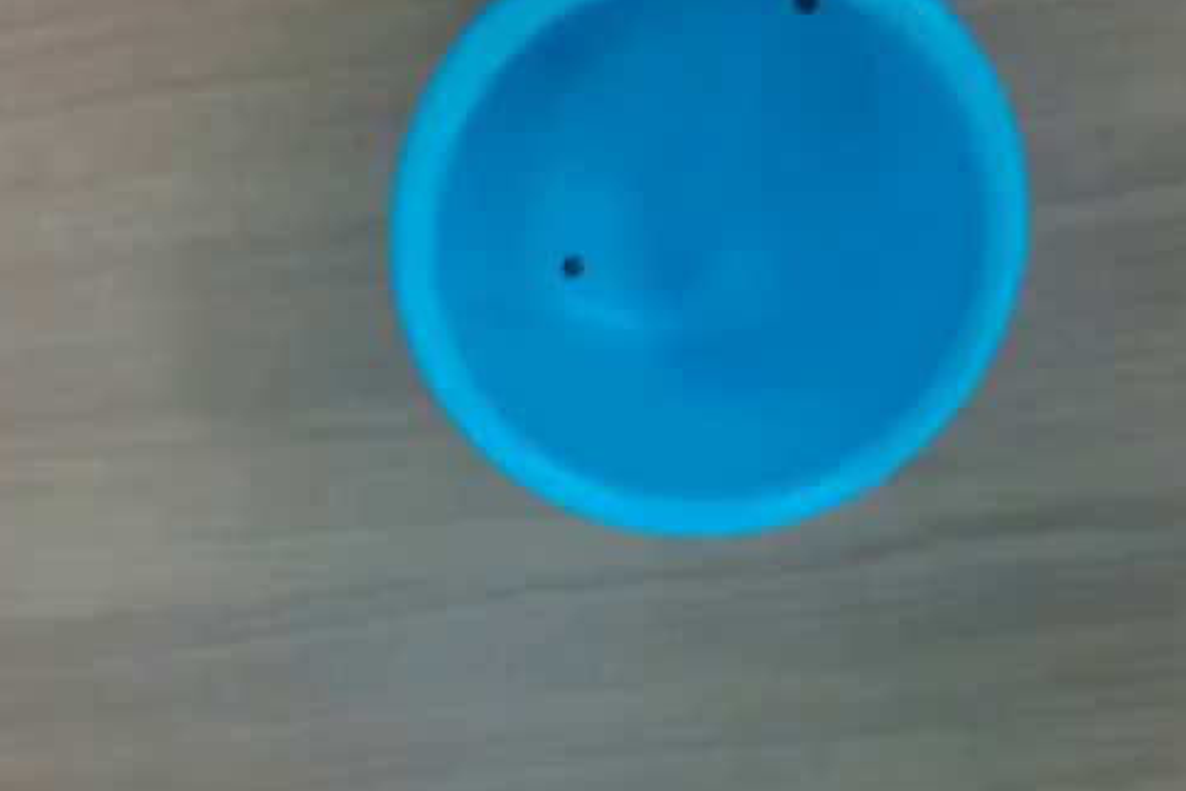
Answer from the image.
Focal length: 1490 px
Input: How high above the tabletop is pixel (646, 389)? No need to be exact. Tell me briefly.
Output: Pixel (646, 389) is 3 cm above the tabletop.
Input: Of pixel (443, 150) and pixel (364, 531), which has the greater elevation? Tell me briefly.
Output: The one that's higher is pixel (443, 150).
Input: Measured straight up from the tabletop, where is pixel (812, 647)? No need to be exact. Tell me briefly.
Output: Measured up from the tabletop, pixel (812, 647) is at 0 cm.
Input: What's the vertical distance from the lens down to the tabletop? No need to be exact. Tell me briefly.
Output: The camera is 30 cm above the tabletop.
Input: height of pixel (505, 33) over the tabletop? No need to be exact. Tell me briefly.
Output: Measured up from the tabletop, pixel (505, 33) is at 7 cm.
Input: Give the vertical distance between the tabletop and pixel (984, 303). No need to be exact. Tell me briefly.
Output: Pixel (984, 303) is 7 cm above the tabletop.
